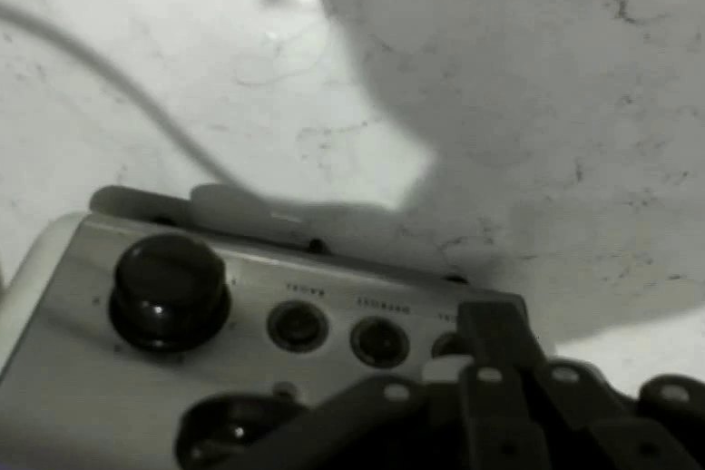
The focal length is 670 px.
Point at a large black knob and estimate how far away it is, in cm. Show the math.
Position in the image: (171, 291)
Endpoints: (164, 352), (176, 234)
Span in pixels = √((176 − 164)² + (352 − 234)²) = 119 px
Actual span ≈ 3.1 cm
Distance = focal length × actual span / span in pixels = 670 × 3.1 / 119 = 17.5 cm
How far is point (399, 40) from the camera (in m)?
0.16
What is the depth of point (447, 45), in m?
0.16
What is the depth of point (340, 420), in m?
0.11
